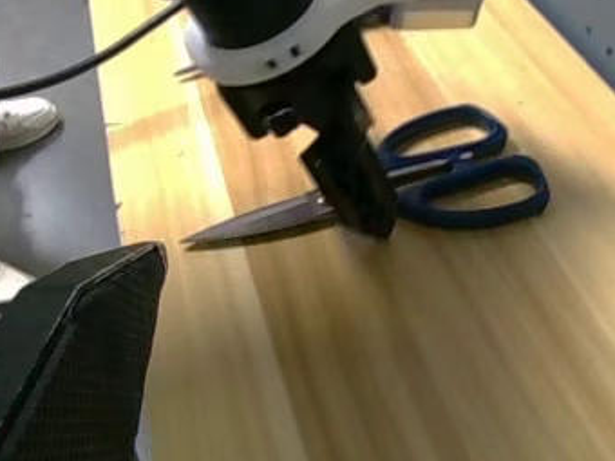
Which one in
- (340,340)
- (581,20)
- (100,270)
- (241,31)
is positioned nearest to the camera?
(100,270)

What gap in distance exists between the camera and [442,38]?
45.7cm

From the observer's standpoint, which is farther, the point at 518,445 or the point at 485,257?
the point at 485,257

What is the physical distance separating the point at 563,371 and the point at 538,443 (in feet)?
0.117

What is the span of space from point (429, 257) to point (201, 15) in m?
0.151

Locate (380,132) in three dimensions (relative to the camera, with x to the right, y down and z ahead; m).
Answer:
(0.041, -0.055, 0.394)

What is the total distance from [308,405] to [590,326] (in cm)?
12.6

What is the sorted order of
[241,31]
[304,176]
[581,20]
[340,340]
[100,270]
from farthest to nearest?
[581,20]
[304,176]
[340,340]
[241,31]
[100,270]

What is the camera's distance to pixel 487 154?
1.227ft

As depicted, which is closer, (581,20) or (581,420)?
(581,420)

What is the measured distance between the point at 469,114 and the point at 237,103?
164mm

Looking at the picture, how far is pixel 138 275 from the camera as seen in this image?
9.3 cm

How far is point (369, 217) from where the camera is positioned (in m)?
0.318

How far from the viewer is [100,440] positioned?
3.08 inches

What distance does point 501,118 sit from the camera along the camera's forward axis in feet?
1.312

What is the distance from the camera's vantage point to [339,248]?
0.334 m

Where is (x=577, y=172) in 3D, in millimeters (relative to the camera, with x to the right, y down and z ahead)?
(143, -31, 368)

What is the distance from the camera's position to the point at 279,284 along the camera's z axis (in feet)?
1.049

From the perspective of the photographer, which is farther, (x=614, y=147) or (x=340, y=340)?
(x=614, y=147)

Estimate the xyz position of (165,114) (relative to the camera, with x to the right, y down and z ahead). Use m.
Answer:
(-0.079, -0.066, 0.405)

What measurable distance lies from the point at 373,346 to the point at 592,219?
134 mm

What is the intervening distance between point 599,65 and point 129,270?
0.423 m

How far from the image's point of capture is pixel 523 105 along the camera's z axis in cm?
40.9
